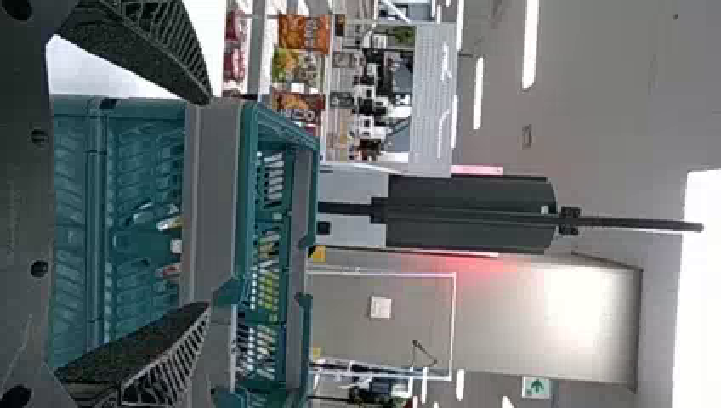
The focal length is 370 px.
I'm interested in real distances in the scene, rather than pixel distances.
Measured point to point, point column 300, row 361 and point column 623, row 104 are 298 centimeters apart.
From the lens, point column 545, row 152 is about 361 centimeters away.
Weighing point column 623, row 104 against point column 300, row 361 for camera distance, the nearer is point column 300, row 361.
The camera sees point column 495, row 143 at a depth of 476 centimeters.
Between point column 186, row 225 and point column 390, row 250, the object deeper in the scene is point column 390, row 250.
The camera depth at point column 470, row 26 is 599 centimeters.
The distance of point column 545, row 152 from point column 495, row 143 is about 119 centimeters.
